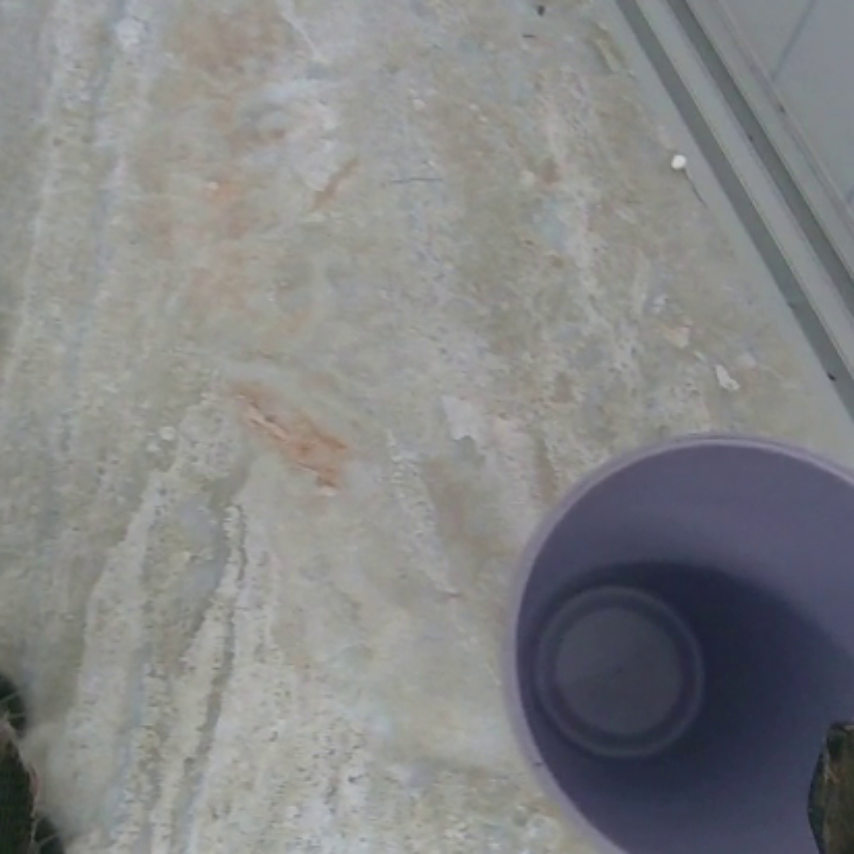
[request] What's the left-right separation from the fingertips to the lilac plastic tumbler at (722, 595)?
[reply] right by 9.3 cm
[request] In the approach direction, what's the distance between the fingertips and the lilac plastic tumbler at (722, 595)?
[reply] approx. 13.4 cm
